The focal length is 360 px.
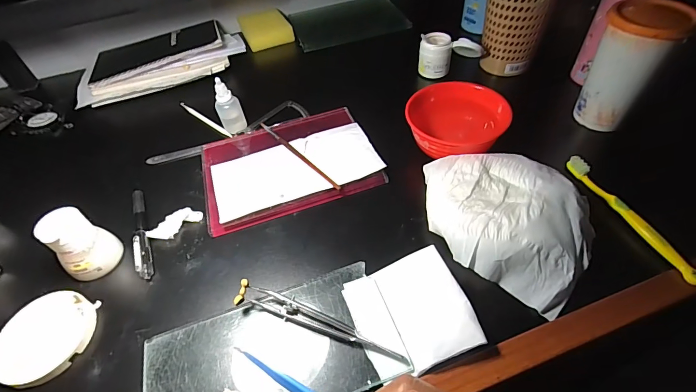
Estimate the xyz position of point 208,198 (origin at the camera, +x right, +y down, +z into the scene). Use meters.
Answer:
(-0.156, 0.003, 0.404)

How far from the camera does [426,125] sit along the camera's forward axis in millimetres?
427

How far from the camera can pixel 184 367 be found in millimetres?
292

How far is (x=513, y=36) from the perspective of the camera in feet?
1.56

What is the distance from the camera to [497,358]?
276 mm

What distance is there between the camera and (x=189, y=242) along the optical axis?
1.241ft

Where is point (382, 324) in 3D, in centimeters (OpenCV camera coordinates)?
(2.9, 10.8, 30.4)

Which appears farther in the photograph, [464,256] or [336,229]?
[336,229]

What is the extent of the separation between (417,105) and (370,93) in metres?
0.23

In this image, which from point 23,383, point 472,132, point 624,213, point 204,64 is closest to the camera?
point 23,383

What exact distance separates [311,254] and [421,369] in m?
0.14

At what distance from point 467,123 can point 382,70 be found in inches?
10.49

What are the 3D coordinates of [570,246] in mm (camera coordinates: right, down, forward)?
(189, 43, 307)

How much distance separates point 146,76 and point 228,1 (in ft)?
0.77

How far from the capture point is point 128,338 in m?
0.32

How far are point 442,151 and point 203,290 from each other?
0.917ft

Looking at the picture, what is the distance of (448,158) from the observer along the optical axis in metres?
0.38

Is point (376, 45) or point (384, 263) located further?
point (376, 45)

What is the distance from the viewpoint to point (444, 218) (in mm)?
338

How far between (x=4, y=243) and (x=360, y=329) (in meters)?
0.43

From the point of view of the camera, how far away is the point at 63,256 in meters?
0.34

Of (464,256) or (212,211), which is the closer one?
(464,256)

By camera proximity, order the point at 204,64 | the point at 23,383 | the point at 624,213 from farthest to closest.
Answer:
the point at 204,64 > the point at 624,213 > the point at 23,383
